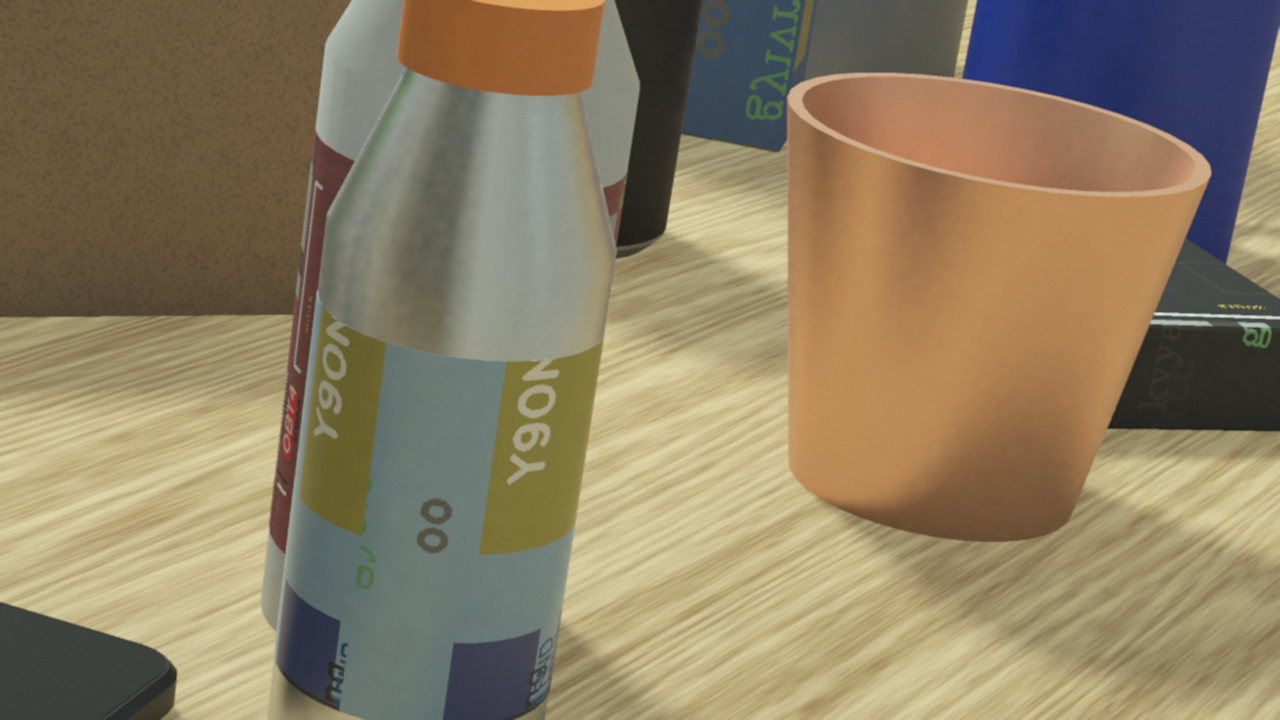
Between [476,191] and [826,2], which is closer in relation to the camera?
[476,191]

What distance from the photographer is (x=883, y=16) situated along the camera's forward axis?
0.970m

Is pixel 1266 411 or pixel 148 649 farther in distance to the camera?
pixel 1266 411

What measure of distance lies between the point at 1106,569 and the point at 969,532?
2.9cm

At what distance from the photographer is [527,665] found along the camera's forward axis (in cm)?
46.3

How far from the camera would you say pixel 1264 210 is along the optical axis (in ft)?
2.985

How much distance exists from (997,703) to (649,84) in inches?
9.91

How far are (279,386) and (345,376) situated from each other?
0.630 feet

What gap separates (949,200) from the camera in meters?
0.574

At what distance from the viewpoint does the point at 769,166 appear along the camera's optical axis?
0.871m

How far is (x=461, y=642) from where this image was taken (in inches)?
17.86

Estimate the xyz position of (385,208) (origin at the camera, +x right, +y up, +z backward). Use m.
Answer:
(-0.038, 0.023, -0.437)

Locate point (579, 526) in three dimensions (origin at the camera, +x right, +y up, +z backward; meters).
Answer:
(-0.012, -0.033, -0.585)

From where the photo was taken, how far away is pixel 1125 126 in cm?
63.9

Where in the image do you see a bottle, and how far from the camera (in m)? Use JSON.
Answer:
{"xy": [451, 379], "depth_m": 0.438}

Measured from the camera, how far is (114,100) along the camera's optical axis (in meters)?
0.642

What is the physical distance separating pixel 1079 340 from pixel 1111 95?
0.217 m

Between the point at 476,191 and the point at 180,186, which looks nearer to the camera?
the point at 476,191
